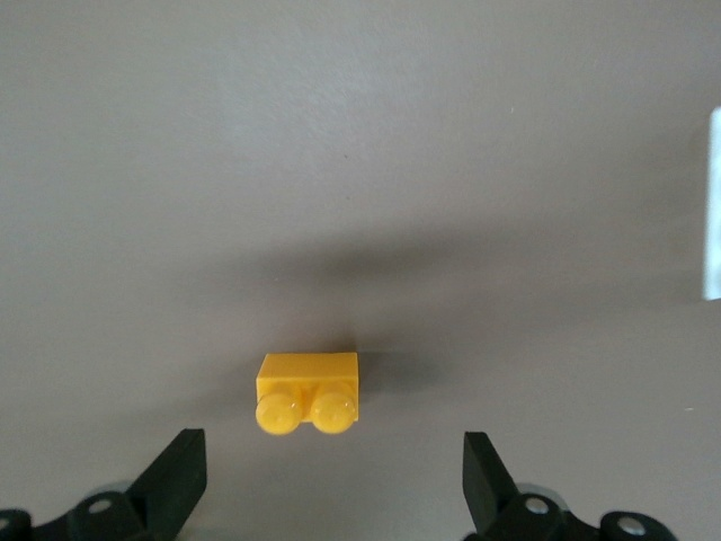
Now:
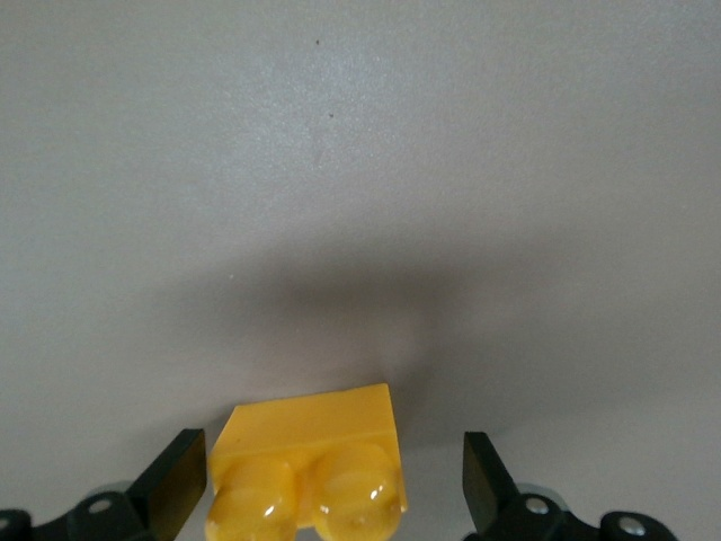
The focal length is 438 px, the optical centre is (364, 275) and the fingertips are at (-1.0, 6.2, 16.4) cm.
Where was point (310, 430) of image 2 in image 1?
[311, 371]
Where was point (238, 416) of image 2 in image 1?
[269, 359]
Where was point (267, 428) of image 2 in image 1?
[287, 368]
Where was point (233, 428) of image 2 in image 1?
[268, 365]
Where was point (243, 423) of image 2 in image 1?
[273, 363]
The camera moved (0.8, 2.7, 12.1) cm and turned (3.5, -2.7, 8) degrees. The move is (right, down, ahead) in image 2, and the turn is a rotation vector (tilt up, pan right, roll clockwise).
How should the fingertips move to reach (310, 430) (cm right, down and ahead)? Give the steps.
Match in image 1: (311, 371)
Lens distortion: small
With the camera's turn undone = (311, 371) rotated by (-3.5, 2.7, -8) degrees = (347, 404)
Parallax in x = 347 − 310 = 37 px
Pixels from centre = 347 − 364 = -17 px
Depth = (focal length × move right − pixels from centre × move ahead) / parallax = (438 × 0.8 − (-17) × 12.1) / 37 = (350.4 − (-205.7)) / 37 = 556.1 / 37 = 15.0 cm
Right of the camera = (x − centre x) × depth / focal length = (310 − 364) × 15.0 / 438 = -1.8 cm
Down from the camera = (y − centre y) × depth / focal length = (430 − 275) × 15.0 / 438 = 5.3 cm
From the fingertips = (right, down, depth) − fingertips = (-1.8, 5.3, 15.0) − (-1.0, 6.2, 16.4) = (-0.8, -0.9, -1.4) cm
If I closed now, would that point be between the fingertips? maybe
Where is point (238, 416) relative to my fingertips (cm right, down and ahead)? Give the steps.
Match in image 1: (269, 359)
Lens distortion: small
With the camera's turn undone = (269, 359) rotated by (-3.5, 2.7, -8) degrees = (304, 397)
Parallax in x = 304 − 238 = 66 px
Pixels from centre = 304 − 364 = -60 px
Depth = (focal length × move right − pixels from centre × move ahead) / parallax = (438 × 0.8 − (-60) × 12.1) / 66 = (350.4 − (-726)) / 66 = 1076.4 / 66 = 16.3 cm
Right of the camera = (x − centre x) × depth / focal length = (238 − 364) × 16.3 / 438 = -4.7 cm
Down from the camera = (y − centre y) × depth / focal length = (416 − 275) × 16.3 / 438 = 5.2 cm
From the fingertips = (right, down, depth) − fingertips = (-4.7, 5.2, 16.3) − (-1.0, 6.2, 16.4) = (-3.7, -1.0, -0.1) cm
If I closed now, would that point be between the fingertips? maybe
